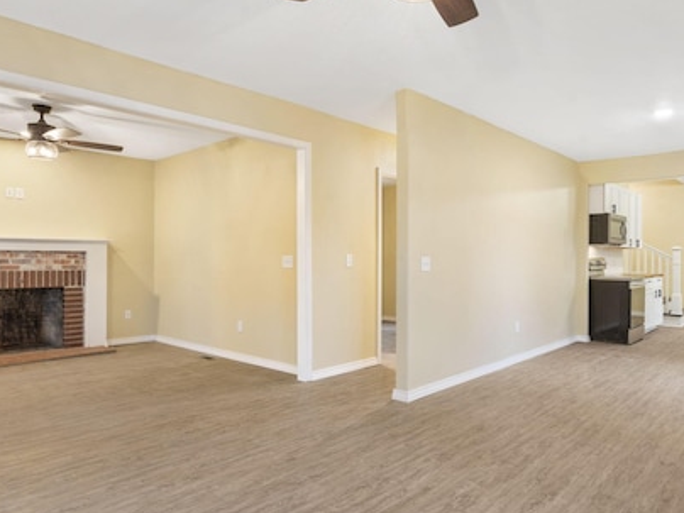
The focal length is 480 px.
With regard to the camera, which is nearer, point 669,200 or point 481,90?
point 481,90

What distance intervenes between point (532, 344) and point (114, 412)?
4.28 metres

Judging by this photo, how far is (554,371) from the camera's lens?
4.75 metres

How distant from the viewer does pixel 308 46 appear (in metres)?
3.19

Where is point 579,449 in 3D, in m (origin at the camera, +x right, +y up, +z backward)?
(1.46, -1.18, -2.83)

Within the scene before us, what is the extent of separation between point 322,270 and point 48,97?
2467 mm

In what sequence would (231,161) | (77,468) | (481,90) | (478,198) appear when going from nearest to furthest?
(77,468) < (481,90) < (478,198) < (231,161)

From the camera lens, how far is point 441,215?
420 centimetres

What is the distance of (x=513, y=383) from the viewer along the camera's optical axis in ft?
14.2

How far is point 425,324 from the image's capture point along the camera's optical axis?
4.05 metres

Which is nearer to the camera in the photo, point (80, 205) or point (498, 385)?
point (498, 385)

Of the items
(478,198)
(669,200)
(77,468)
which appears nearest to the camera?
(77,468)

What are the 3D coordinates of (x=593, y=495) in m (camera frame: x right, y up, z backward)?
(1.25, -1.18, -2.28)

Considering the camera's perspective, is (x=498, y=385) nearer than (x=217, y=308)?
Yes

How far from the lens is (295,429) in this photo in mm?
3352

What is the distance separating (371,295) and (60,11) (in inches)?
138

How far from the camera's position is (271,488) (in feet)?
8.24

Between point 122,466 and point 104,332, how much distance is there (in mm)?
4172

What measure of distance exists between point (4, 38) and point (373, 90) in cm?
241

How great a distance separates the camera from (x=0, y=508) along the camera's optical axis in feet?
8.00

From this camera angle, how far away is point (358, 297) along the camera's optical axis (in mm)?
5073

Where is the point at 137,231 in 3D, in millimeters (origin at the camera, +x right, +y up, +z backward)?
(-2836, 354, -7160)

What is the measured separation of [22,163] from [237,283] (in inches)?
119
